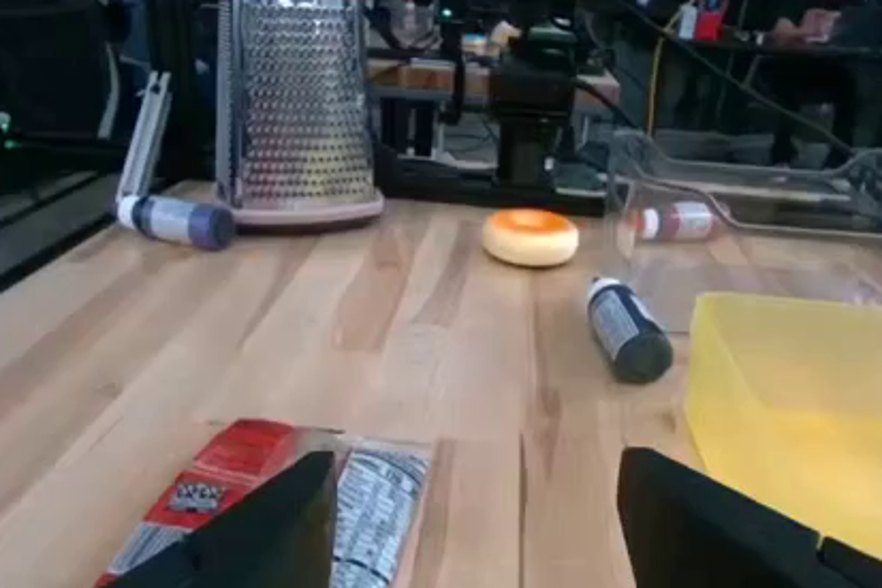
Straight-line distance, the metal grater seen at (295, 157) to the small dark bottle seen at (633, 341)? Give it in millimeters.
That's roughly 337 mm.
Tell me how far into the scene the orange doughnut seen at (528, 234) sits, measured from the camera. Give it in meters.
About 0.575 m from the camera.
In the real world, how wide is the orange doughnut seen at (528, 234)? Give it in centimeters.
Something like 7.8 cm.
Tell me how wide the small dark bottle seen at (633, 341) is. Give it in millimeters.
Somewhere near 36 mm.
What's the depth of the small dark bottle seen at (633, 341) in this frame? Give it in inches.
Looks like 16.2 in.
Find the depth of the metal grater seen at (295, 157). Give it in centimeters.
Close to 59.1 cm.
